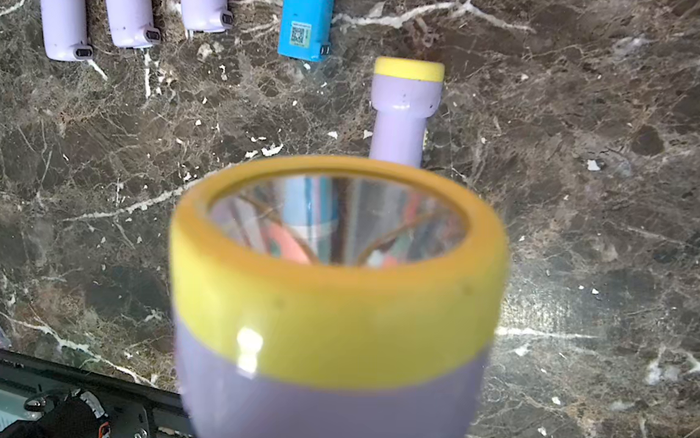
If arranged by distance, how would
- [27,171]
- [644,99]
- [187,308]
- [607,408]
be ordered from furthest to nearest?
[27,171] > [607,408] > [644,99] > [187,308]

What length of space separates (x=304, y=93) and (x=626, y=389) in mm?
299

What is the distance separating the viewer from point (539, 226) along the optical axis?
29.5cm

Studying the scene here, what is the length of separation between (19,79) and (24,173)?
0.337ft

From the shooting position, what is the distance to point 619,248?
0.284 metres

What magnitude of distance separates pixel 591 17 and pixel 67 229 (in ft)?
1.743

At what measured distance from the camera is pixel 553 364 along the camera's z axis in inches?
12.44

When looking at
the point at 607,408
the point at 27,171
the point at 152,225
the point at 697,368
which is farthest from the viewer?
the point at 27,171

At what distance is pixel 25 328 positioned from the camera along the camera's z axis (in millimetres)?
525

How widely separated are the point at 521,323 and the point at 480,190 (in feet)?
0.310

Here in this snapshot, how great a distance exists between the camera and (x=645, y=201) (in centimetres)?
27.3

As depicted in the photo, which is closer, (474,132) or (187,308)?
(187,308)

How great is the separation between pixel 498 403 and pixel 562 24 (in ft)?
0.838

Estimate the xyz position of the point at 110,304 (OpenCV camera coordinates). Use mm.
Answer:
(-276, 91, 456)

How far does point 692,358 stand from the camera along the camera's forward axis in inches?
11.32

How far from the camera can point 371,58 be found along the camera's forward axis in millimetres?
301

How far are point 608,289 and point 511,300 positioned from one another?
59 mm

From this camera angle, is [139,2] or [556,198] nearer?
[556,198]

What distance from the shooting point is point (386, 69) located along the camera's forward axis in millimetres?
257

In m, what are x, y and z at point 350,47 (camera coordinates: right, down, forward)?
(-0.001, -0.121, 0.304)

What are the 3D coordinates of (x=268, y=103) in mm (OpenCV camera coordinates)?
(-70, -91, 335)

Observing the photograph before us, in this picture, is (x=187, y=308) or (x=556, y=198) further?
(x=556, y=198)

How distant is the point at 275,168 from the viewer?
87 millimetres
